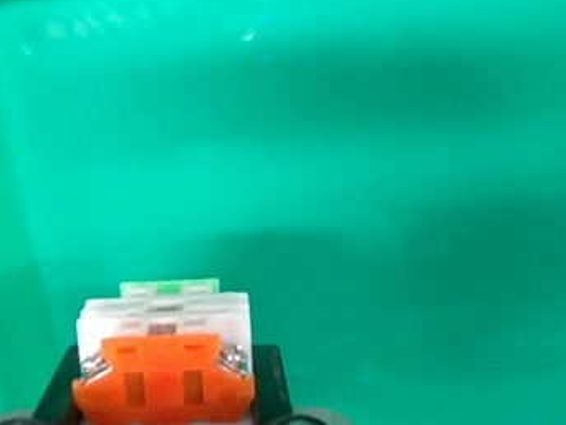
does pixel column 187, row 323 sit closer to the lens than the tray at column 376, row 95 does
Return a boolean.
true
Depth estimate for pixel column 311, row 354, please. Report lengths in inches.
Roughly 9 inches.
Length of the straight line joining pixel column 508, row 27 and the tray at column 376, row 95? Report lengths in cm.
That's roughly 4 centimeters.
